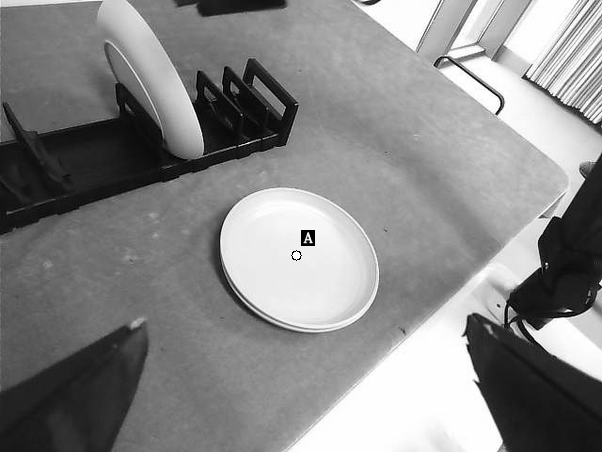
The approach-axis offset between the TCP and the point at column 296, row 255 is 392 mm.
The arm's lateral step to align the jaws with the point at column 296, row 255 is 16 mm left.
